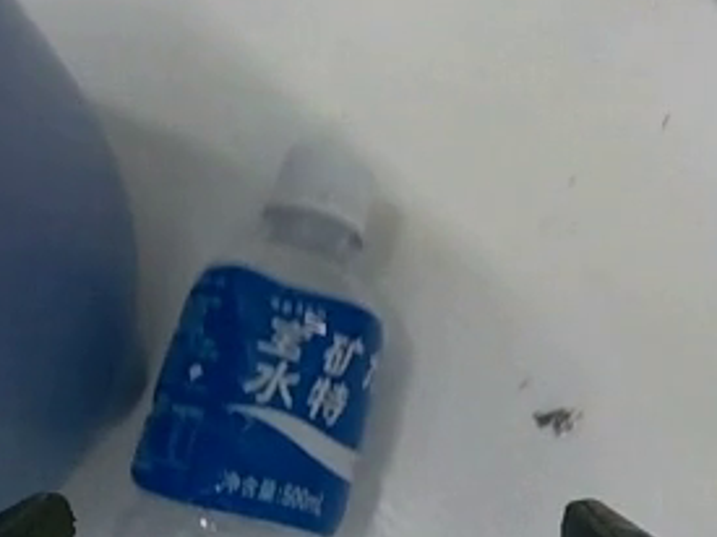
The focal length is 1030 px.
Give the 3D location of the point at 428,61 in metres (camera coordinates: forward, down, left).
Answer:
(0.371, -0.072, -0.025)

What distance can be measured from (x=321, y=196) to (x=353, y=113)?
0.155 feet

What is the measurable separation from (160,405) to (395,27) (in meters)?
0.166

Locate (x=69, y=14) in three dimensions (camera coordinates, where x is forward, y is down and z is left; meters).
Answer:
(0.395, -0.094, 0.108)

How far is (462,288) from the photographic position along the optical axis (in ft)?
1.139

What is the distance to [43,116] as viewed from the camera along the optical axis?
0.253 meters

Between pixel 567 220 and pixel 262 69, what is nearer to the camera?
pixel 567 220

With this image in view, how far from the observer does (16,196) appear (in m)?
0.231

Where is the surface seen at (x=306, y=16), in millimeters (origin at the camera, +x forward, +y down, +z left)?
(382, -90, 19)

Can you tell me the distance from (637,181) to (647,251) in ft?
0.081

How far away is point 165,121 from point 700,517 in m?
0.229

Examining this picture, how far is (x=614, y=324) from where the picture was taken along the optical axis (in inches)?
13.28

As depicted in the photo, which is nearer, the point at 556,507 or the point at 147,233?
the point at 556,507

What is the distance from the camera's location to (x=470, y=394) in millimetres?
337

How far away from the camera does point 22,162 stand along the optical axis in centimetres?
23.5

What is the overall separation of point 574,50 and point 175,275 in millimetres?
159

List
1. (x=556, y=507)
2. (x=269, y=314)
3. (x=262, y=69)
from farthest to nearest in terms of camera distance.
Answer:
(x=262, y=69) > (x=556, y=507) > (x=269, y=314)

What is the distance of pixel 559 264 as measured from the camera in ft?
1.132

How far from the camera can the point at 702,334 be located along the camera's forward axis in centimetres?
33.3

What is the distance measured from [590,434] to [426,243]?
84 millimetres

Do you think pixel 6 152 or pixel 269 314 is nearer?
pixel 6 152

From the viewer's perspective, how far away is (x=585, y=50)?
0.365m

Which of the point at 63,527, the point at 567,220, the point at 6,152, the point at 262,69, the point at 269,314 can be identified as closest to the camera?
the point at 63,527
